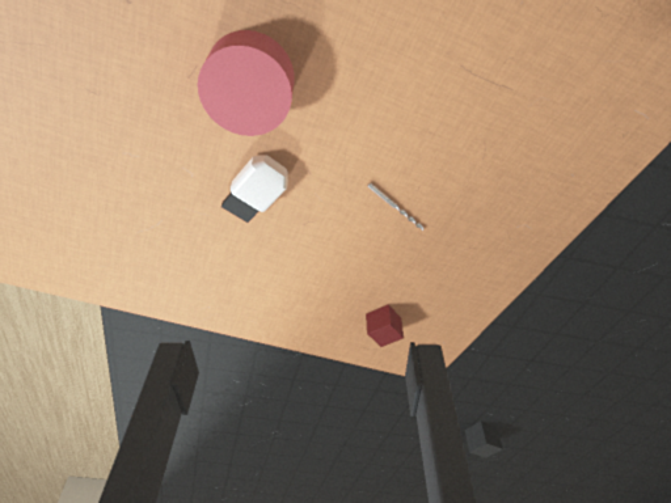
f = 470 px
### Length of the straight line joining the block near (x=384, y=325) and the cube near (x=484, y=439), in cm? Round it. Tell me briefly.
Looks like 24 cm.

### Need to know the nearer one: the block near (x=384, y=325) or the plug near (x=256, y=187). Tell me briefly.
The plug is nearer.

### The cube near (x=484, y=439) — depth, in cm? Round it. Tell me briefly.
I'd estimate 52 cm.

### Where along the depth axis is the cylinder near (x=247, y=83), counting from the camera, in cm? Round it. Tell me briefly.
About 24 cm from the camera.

### the spot at pixel (x=603, y=364) vs the spot at pixel (x=472, y=96), which is further away
Tell me briefly.
The spot at pixel (x=603, y=364) is the farther one.

